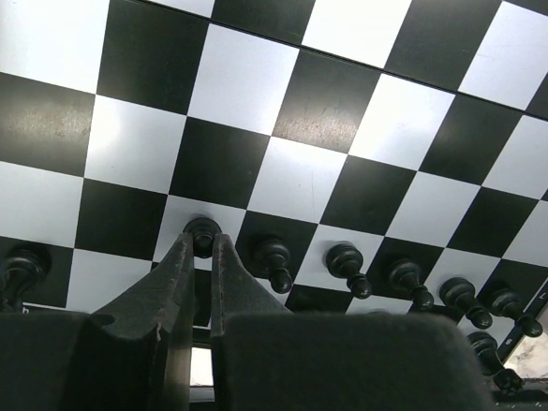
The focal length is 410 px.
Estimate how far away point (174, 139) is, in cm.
14.6
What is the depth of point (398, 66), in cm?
14.2
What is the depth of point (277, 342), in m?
0.032
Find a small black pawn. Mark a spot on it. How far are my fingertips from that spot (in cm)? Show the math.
Where the fingertips would meet: pixel (205, 242), depth ≈ 14.9 cm
Small black pawn: pixel (344, 256), depth ≈ 17.0 cm
Ahead = object depth - fingertip depth = 17.0 - 14.9 = 2.1 cm
Right of the fingertips ≈ 5.7 cm
Down from the fingertips ≈ 0.8 cm
Straight-line distance = sqrt(ahead^2 + right^2 + down^2) = sqrt(2.1^2 + 5.7^2 + 0.8^2) = 6.1 cm
